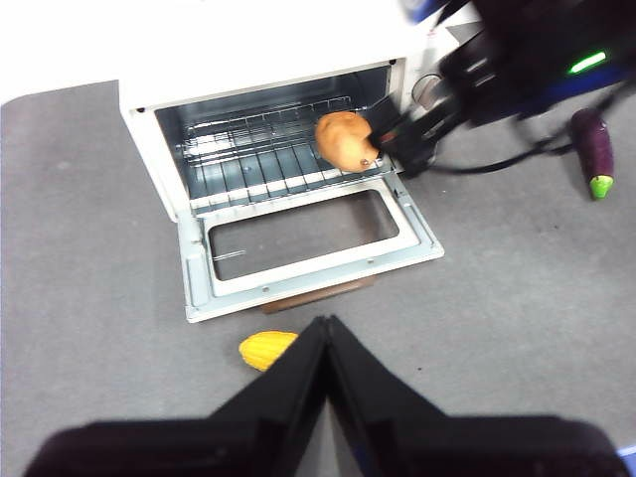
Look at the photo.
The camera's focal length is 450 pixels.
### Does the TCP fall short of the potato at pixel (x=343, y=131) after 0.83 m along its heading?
Nope.

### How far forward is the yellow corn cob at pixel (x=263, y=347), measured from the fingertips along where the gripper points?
0.284 m.

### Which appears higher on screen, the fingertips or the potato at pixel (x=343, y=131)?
The potato at pixel (x=343, y=131).

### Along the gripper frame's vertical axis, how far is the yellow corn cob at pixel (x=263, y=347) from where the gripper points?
Down 0.191 m.

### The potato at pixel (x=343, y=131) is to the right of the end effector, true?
Yep.

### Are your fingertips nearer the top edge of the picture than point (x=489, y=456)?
Yep.

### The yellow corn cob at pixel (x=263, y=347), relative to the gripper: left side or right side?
Left.

